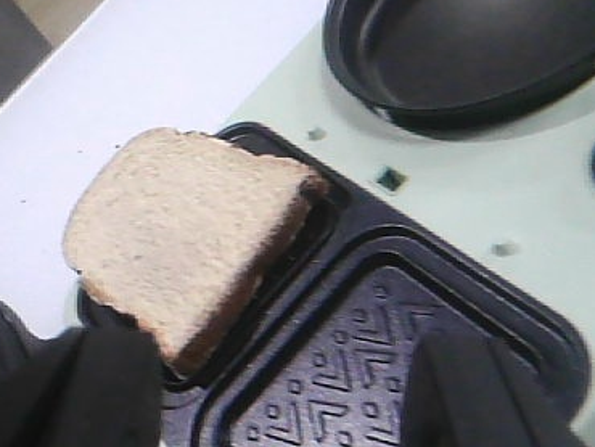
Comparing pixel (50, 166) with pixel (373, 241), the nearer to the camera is pixel (373, 241).
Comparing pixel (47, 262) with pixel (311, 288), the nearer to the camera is pixel (311, 288).
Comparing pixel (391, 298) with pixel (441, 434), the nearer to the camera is pixel (441, 434).
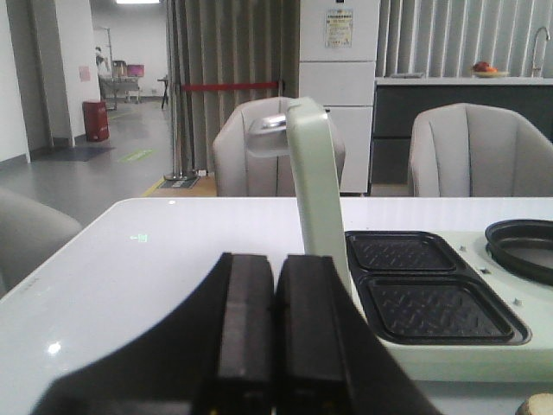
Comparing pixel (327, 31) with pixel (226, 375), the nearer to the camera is pixel (226, 375).
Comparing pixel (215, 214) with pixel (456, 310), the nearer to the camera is pixel (456, 310).
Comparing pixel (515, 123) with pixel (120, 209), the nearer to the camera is pixel (120, 209).
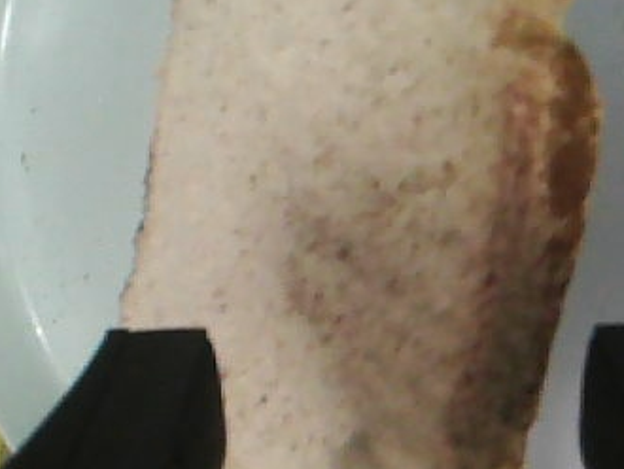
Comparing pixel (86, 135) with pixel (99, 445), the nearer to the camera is pixel (99, 445).
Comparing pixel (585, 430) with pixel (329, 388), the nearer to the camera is pixel (585, 430).
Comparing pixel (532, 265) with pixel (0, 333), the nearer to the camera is pixel (532, 265).
